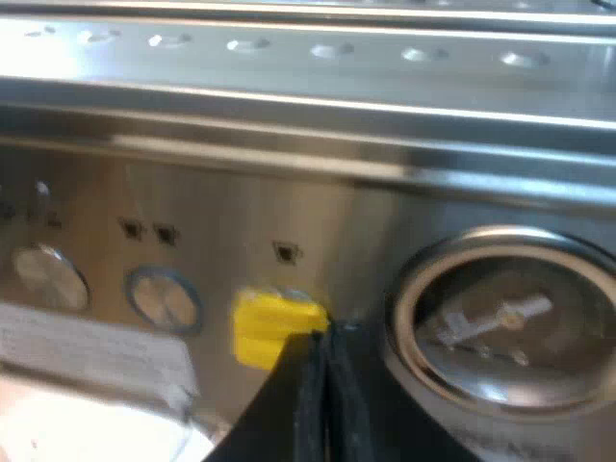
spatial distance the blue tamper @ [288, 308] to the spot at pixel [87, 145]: no blue tamper visible
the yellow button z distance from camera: 121 millimetres
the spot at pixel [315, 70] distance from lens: 110 millimetres
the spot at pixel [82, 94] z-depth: 108 millimetres
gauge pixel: [500, 332]
